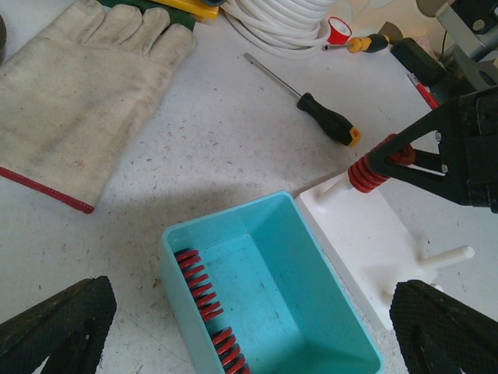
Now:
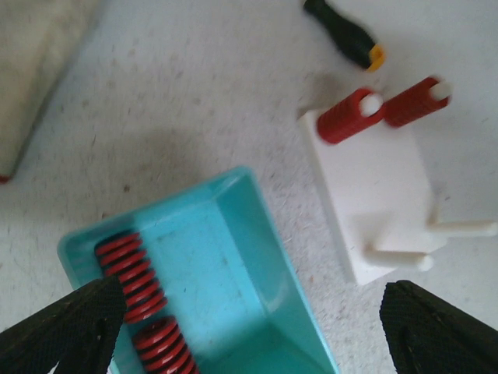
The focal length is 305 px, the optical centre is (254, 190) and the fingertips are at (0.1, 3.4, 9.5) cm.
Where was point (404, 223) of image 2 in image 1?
[401, 266]
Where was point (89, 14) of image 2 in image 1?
[161, 98]
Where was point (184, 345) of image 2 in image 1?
[239, 352]
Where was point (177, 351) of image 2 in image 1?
[233, 356]
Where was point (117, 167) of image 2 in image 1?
[173, 206]
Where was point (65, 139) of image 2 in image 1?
[134, 184]
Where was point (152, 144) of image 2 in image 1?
[198, 191]
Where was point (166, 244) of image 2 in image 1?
[214, 269]
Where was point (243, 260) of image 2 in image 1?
[277, 285]
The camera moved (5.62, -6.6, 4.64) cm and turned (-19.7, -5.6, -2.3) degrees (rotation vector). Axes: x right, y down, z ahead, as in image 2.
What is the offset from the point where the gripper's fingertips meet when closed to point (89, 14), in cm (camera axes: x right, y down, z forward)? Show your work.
Same point in image 1: (161, 98)
Lens distortion: small
Corrected for the turn = (161, 98) rotated by (19.7, 5.6, 2.3) degrees = (185, -35)
Shift in x = 185 - 89 = 96 px
Pixels from centre = 185 - 254 = -69 px
Depth = (focal length * move right - pixels from centre * move ahead) / shift = (305 * 5.62 - (-69) * 4.64) / 96 = (1714.1 - (-320.16)) / 96 = 2034.26 / 96 = 21.2 cm
Right of the camera ≈ -11.7 cm
Down from the camera ≈ -12.5 cm
Offset = (right, down, depth) - fingertips = (-11.7, -12.5, 21.2) - (0.1, 3.4, 9.5) = (-11.8, -15.9, 11.7) cm
Between the fingers? no
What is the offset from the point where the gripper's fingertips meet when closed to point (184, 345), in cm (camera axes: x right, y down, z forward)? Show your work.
Same point in image 1: (239, 352)
Lens distortion: small
Corrected for the turn = (239, 352) rotated by (19.7, 5.6, 2.3) degrees = (265, 234)
Shift in y = 234 - 345 = -111 px
Pixels from centre = 234 - 190 = 44 px
Depth = (focal length * move down - pixels from centre * move ahead) / shift = (305 * (-6.6) - 44 * 4.64) / (-111) = (-2013 - 204.16) / (-111) = -2217.16 / (-111) = 20.0 cm
Right of the camera = (x - centre x) * depth / focal length = (184 - 254) * 20.0 / 305 = -4.6 cm
Down from the camera = (y - centre y) * depth / focal length = (345 - 190) * 20.0 / 305 = 10.2 cm
Offset = (right, down, depth) - fingertips = (-4.6, 10.2, 20.0) - (0.1, 3.4, 9.5) = (-4.7, 6.8, 10.5) cm
Between the fingers? no
